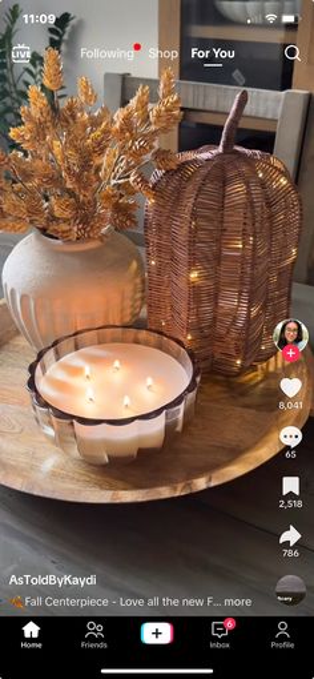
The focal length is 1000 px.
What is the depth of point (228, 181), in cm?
116.0
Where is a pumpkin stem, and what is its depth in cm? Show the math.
Position in the image: (233, 123)
Edge pixels: (222, 152), (244, 89)
Size in pixels = √((244 - 222)² + (152 - 89)²) = 67 px
Actual size ≈ 7.7 cm
Depth = focal length × actual size / size in pixels = 1000 × 7.7 / 67 = 114.9 cm
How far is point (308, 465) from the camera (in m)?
1.120
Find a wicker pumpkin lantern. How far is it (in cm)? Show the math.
Position in the image: (222, 252)
Edge pixels: (214, 369), (241, 92)
Size in pixels = √((241 - 214)² + (369 - 92)²) = 278 px
Actual size ≈ 33.3 cm
Depth = focal length × actual size / size in pixels = 1000 × 33.3 / 278 = 119.8 cm
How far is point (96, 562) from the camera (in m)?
1.029
